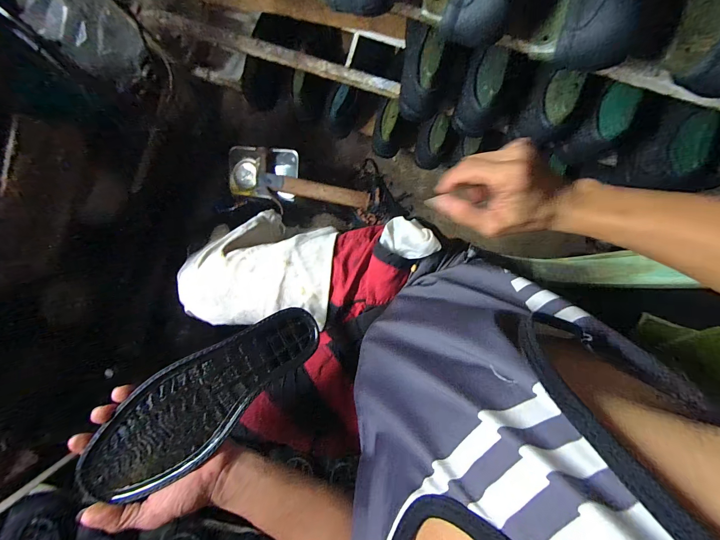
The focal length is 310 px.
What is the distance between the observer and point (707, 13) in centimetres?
31.9

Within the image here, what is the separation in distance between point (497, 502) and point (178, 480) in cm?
33.3

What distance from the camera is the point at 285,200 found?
0.720 meters

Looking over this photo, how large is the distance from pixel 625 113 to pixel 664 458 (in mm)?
546

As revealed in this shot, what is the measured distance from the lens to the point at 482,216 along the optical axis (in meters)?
0.311

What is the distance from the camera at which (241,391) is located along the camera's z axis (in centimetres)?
36.4

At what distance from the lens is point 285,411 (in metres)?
0.495

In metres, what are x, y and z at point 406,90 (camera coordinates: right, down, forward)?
(0.081, -0.312, 0.541)

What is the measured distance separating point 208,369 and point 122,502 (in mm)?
150

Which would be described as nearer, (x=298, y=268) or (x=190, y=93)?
(x=298, y=268)

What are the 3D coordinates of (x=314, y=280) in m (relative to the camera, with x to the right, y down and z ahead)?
(-0.066, 0.016, 0.452)

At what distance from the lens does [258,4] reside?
0.564 meters

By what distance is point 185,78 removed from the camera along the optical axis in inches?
31.77

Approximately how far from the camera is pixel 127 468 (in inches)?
12.98

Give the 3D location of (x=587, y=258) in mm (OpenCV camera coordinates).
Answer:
(347, -18, 473)

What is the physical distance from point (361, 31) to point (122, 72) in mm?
523

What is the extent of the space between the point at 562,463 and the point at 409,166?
87.8 centimetres

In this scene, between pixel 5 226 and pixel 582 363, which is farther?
pixel 5 226

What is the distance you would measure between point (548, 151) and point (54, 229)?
0.829 meters

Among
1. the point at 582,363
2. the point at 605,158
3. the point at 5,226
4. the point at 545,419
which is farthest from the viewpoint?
the point at 605,158

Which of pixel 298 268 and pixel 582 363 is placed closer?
pixel 582 363

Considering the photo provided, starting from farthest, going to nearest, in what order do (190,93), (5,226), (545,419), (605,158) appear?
1. (190,93)
2. (605,158)
3. (5,226)
4. (545,419)

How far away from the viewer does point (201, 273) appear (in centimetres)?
45.5
